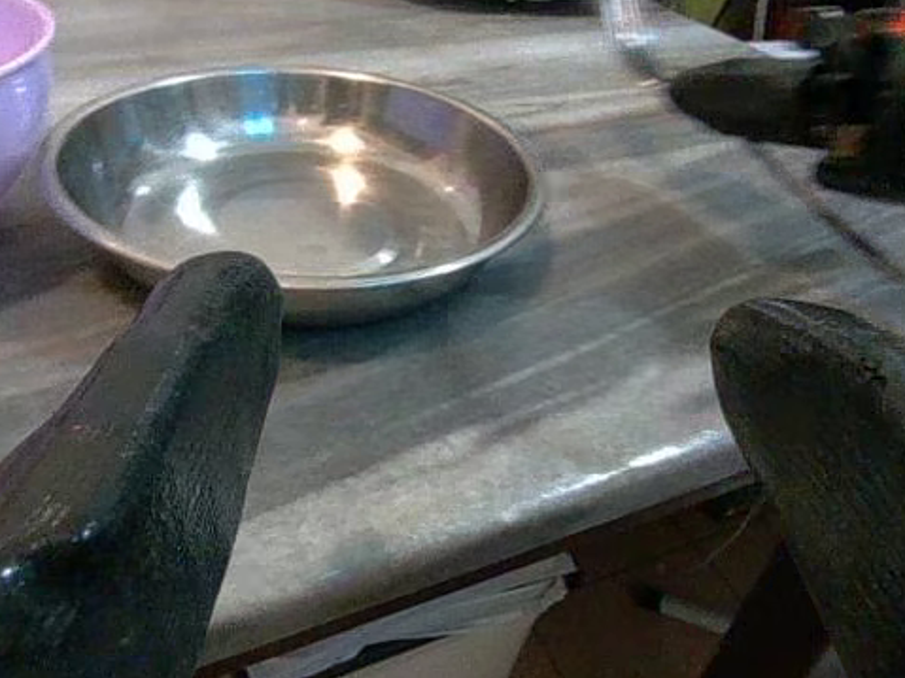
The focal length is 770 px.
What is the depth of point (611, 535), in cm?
20.6
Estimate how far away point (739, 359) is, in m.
0.099
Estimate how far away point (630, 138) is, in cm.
38.4
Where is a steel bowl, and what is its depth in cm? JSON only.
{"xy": [375, 187], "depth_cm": 29.3}
